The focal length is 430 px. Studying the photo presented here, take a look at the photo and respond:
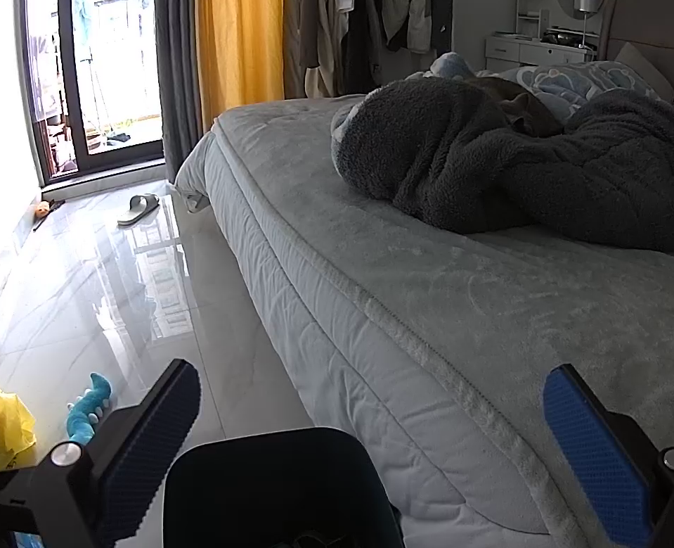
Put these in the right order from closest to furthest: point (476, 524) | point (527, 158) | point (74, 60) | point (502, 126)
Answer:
point (476, 524)
point (527, 158)
point (502, 126)
point (74, 60)

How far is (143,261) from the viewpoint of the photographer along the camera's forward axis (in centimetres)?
134.1

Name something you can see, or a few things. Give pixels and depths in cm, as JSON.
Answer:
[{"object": "matt dark-blue plastic bin", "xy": [281, 488], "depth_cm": 48.4}]

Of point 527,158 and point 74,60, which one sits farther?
point 74,60

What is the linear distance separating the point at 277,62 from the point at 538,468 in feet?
6.645

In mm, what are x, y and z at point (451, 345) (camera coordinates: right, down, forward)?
(91, 58, 335)

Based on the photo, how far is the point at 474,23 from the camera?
2.243 meters

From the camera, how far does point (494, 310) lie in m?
0.356

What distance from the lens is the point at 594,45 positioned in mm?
1828

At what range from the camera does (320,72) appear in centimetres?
178.3

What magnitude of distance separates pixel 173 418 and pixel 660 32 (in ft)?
7.783

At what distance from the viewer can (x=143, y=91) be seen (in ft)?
6.555

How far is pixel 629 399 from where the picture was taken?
0.247m

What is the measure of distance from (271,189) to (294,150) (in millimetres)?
134

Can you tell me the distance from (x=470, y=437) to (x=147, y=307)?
41.73 inches

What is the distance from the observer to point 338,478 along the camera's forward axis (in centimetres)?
47.2

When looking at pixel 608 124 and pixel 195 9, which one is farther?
pixel 195 9

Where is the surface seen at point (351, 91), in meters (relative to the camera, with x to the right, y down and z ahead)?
(0.060, -0.842, 1.876)
